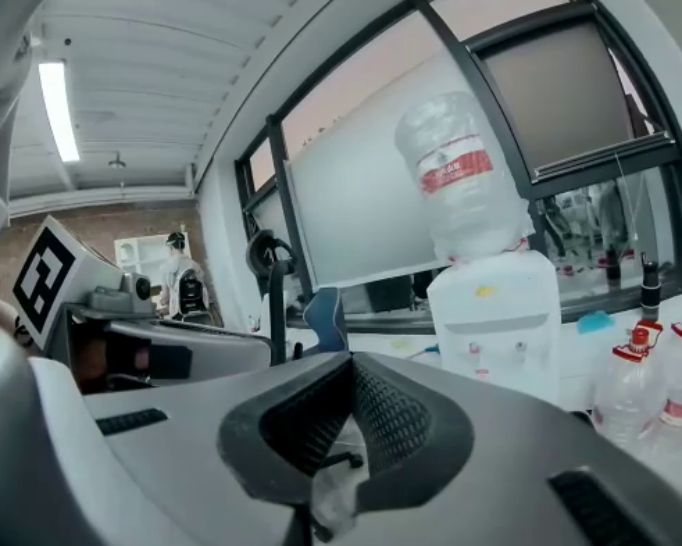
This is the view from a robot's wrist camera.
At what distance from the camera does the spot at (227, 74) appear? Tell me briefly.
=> Depth: 1.30 metres.
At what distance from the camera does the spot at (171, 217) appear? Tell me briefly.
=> Depth: 2.50 metres.
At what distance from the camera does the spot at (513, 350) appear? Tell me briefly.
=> Depth: 0.41 metres.
